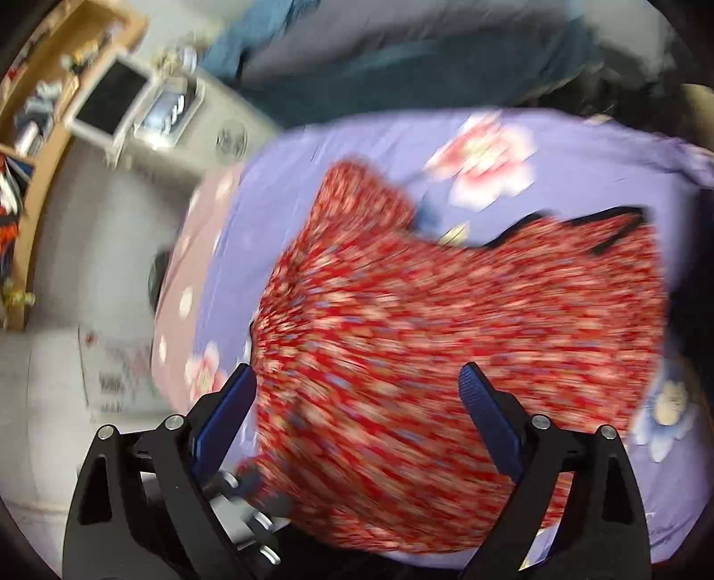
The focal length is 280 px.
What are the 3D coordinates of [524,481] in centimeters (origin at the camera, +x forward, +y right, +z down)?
(4.6, 4.2, 4.6)

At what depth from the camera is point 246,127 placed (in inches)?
36.77

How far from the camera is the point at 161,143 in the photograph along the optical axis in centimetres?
67.9

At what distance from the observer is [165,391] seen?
0.530 meters

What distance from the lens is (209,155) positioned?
858 millimetres

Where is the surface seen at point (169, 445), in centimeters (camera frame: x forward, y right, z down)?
(5.7, -5.4, 4.4)

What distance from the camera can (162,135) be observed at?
0.668 metres

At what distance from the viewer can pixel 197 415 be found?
0.074 m

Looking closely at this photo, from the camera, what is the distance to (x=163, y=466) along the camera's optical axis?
48 millimetres

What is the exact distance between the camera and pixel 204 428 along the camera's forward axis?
0.227ft

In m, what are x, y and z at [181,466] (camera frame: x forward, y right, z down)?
(0.051, -0.046, 0.045)

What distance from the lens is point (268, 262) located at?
43.0 centimetres
